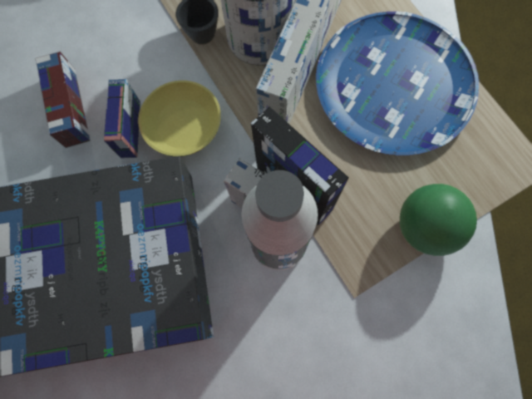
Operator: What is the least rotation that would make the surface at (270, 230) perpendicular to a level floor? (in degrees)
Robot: 23
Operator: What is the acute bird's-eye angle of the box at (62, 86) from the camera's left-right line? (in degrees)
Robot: 73
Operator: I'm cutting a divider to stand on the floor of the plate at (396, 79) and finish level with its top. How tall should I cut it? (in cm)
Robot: 1.0
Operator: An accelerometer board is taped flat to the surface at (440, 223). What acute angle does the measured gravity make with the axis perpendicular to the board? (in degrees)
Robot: 24
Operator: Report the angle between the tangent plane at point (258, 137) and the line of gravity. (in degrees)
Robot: 0
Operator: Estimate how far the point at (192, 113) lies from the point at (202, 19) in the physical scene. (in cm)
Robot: 11.4
